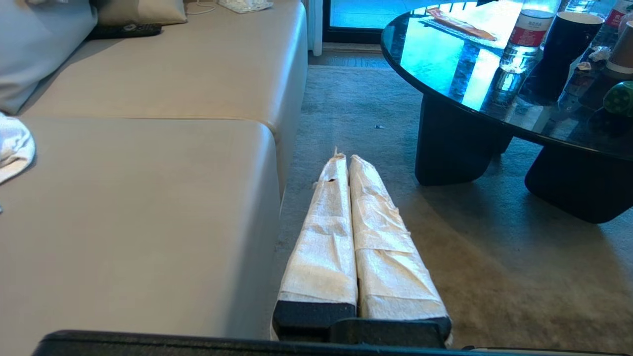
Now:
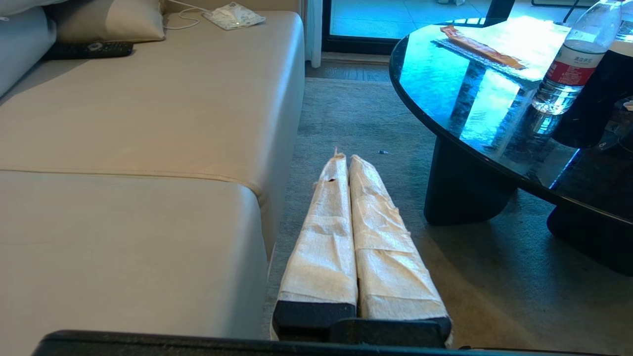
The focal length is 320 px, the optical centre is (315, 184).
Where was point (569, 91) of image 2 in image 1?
[525, 51]
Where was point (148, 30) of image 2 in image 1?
[173, 14]
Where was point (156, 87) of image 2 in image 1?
[184, 58]
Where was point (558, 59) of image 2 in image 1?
[516, 25]
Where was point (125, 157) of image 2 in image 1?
[166, 106]
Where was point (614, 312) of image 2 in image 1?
[579, 251]
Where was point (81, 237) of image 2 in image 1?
[143, 153]
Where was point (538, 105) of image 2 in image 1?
[504, 66]
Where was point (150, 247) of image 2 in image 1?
[195, 159]
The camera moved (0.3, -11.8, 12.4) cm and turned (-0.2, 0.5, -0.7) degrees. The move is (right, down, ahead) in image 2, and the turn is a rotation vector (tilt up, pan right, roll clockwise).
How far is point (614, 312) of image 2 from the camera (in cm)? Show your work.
In image 1: (579, 251)
Lens distortion: small
Without the rotation = (579, 251) rotated by (0.2, -0.5, 0.7) degrees = (573, 253)
Parallax in y = 253 - 312 = -59 px
Pixels from centre = 253 - 184 = 69 px
Depth = (focal length · move down - pixels from centre · move ahead) / parallax = (320 · (-11.8) - 69 · 12.4) / (-59) = (-3776 - 855.6) / (-59) = -4631.6 / (-59) = 78.5 cm
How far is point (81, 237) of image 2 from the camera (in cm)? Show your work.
In image 1: (143, 153)
Lens distortion: small
Without the rotation = (143, 153) rotated by (0.2, -0.5, 0.7) degrees = (140, 150)
Parallax in y = 150 - 237 = -87 px
Pixels from centre = 150 - 184 = -34 px
Depth = (focal length · move down - pixels from centre · move ahead) / parallax = (320 · (-11.8) - (-34) · 12.4) / (-87) = (-3776 - (-421.6)) / (-87) = -3354.4 / (-87) = 38.6 cm
